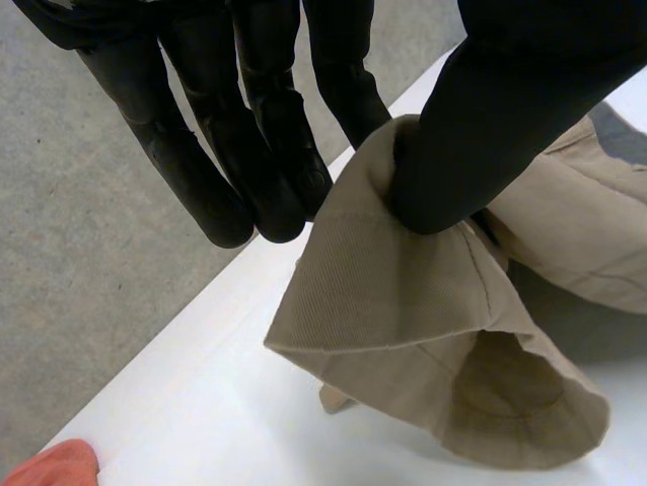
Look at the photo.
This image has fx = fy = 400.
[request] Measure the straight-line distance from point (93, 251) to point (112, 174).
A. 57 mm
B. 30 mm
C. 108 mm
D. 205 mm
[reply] C
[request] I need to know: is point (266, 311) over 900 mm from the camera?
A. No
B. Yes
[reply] A
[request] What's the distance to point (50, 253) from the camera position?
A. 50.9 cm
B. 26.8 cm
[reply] A
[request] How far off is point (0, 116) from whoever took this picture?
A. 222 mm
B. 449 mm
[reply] B
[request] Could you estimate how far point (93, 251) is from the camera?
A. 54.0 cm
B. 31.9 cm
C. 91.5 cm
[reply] A
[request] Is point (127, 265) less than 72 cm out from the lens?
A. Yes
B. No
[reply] A
